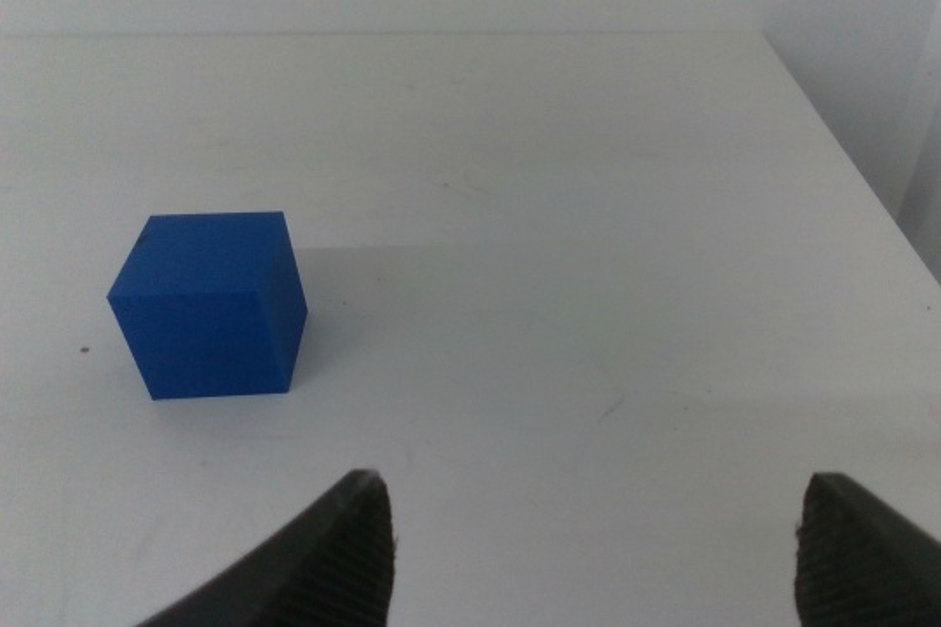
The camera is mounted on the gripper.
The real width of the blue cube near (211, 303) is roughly 7 cm.
